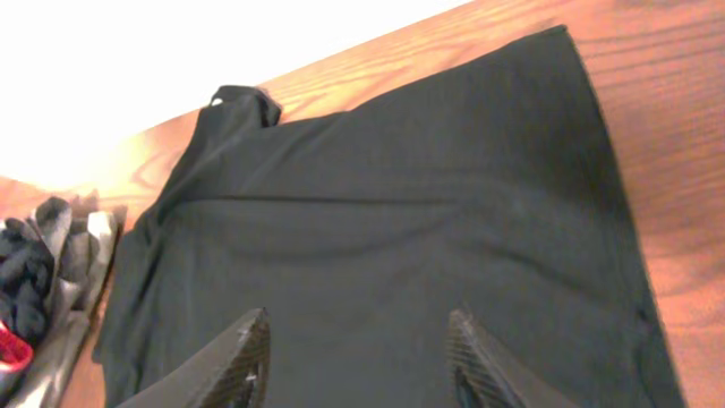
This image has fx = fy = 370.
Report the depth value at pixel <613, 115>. The depth is 29.4 centimetres.
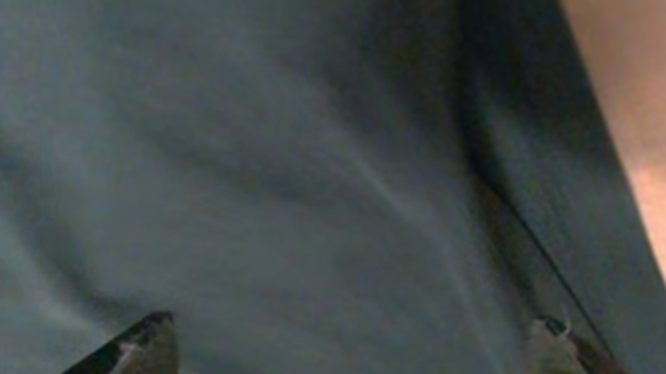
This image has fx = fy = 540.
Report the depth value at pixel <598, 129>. The depth is 13.0 centimetres.
